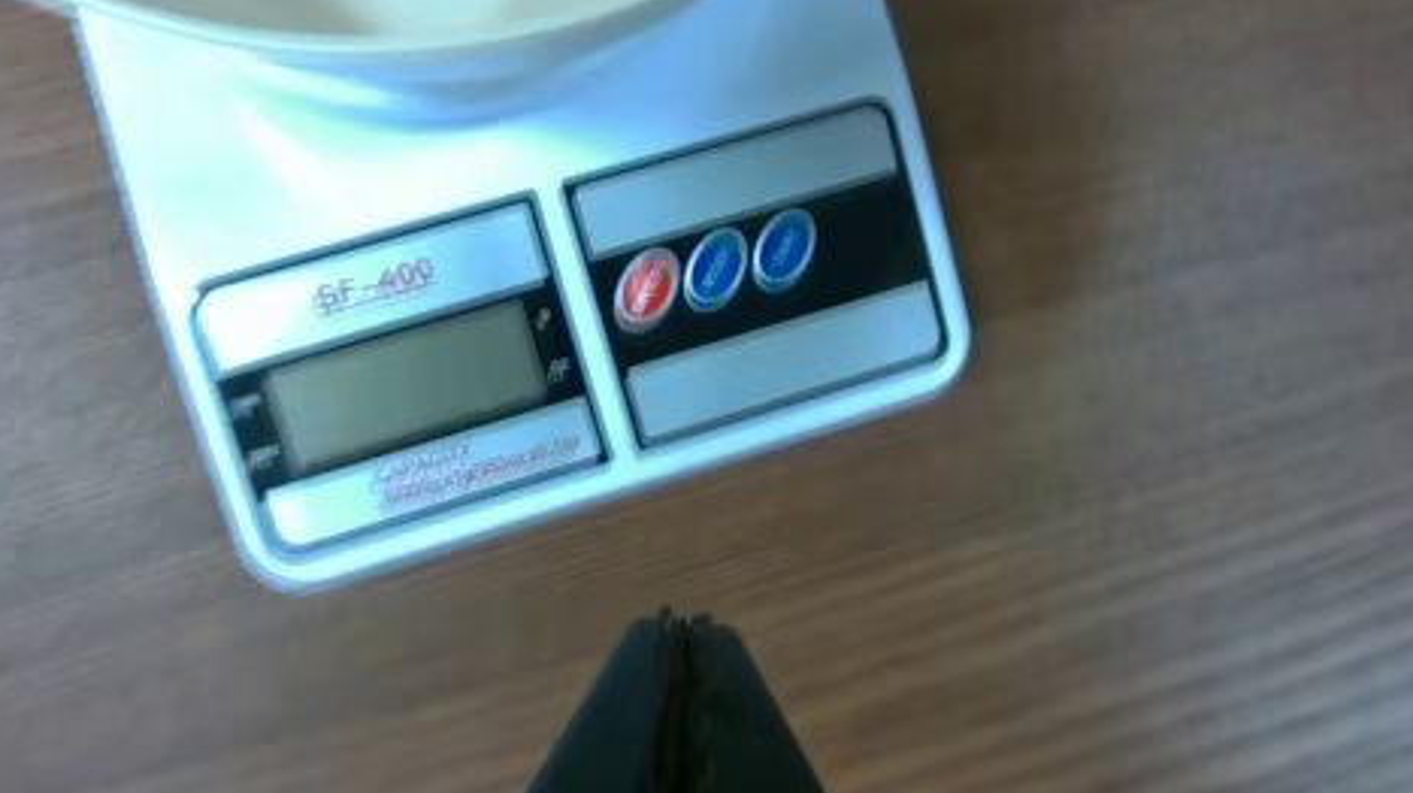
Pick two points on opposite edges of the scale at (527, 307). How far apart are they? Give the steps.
Physical size ~ 15.1 cm
Edge pixels: (159, 314), (909, 99)
Apparent size = sqrt((909 - 159)**2 + (314 - 99)**2) = 780 px
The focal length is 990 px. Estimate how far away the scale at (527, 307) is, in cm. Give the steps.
Depth = focal length * physical size / apparent size = 990 * 15.1 / 780 = 19.2 cm
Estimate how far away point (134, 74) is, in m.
0.183
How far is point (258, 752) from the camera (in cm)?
20.3
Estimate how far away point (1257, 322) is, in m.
0.228
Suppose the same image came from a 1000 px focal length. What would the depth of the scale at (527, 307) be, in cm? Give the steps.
Depth = focal length * physical size / apparent size = 1000 * 15.1 / 780 = 19.4 cm
